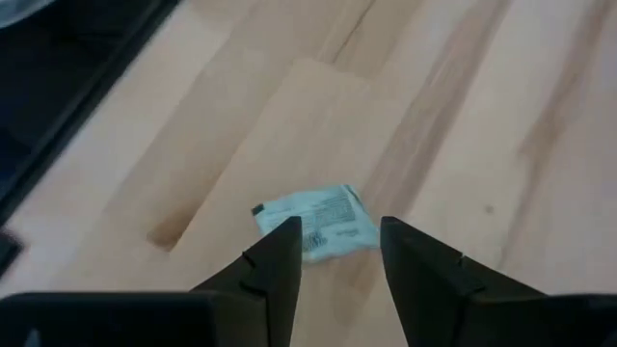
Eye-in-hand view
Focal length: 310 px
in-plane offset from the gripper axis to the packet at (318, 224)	1 centimetre left, 2 centimetres down
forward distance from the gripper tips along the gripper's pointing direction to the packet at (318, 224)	4 centimetres
